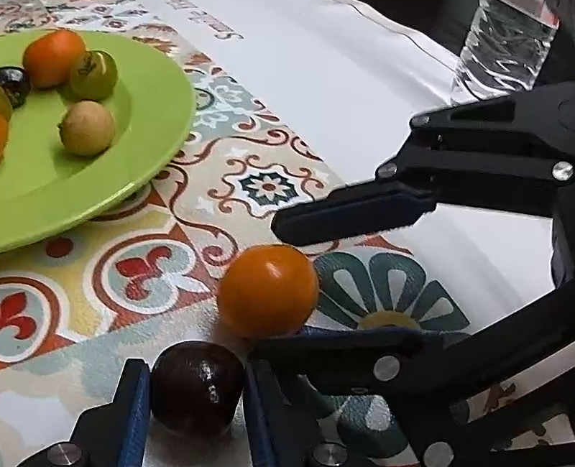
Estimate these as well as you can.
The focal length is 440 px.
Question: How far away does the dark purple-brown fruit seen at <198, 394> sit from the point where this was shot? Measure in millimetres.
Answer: 107 millimetres

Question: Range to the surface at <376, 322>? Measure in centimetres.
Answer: 16.8 centimetres

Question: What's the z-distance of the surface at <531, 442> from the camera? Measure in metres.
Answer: 0.144 metres

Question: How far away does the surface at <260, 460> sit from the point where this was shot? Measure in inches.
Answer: 3.5 inches

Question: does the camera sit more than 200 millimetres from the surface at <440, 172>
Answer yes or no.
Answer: no

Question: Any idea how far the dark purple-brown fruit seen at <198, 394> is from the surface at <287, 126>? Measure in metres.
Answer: 0.183 metres

